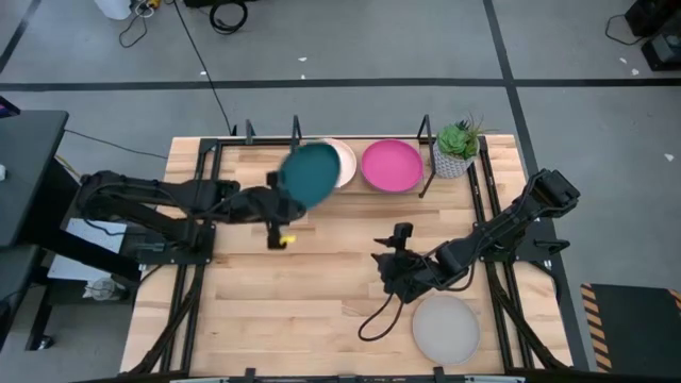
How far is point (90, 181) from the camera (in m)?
0.70
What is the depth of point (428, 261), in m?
0.74
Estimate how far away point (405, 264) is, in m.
0.80
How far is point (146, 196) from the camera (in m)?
0.65
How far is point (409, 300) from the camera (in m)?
0.72
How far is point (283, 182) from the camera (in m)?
0.77
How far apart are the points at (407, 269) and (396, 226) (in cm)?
10.5
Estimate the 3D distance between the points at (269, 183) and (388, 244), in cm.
32.5
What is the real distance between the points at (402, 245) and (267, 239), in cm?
32.8
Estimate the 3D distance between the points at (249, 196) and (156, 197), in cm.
18.3
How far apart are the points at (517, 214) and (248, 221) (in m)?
0.55
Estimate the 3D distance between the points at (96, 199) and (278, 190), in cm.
35.1
